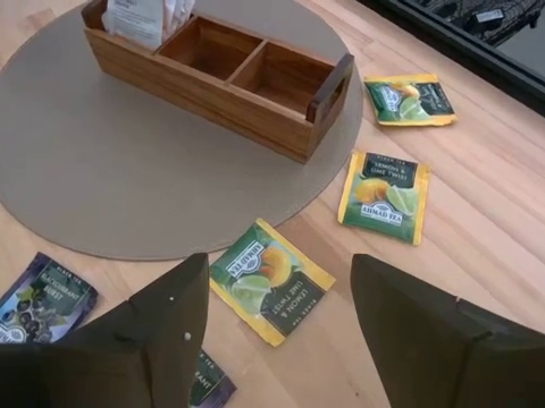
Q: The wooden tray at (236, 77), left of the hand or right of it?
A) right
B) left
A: B) left
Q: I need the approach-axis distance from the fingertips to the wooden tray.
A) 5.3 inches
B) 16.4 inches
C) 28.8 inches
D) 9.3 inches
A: D) 9.3 inches
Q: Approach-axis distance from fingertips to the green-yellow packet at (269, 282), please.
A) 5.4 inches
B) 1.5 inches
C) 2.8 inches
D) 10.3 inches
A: A) 5.4 inches
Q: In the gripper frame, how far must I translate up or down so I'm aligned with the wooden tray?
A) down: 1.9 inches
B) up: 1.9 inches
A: B) up: 1.9 inches
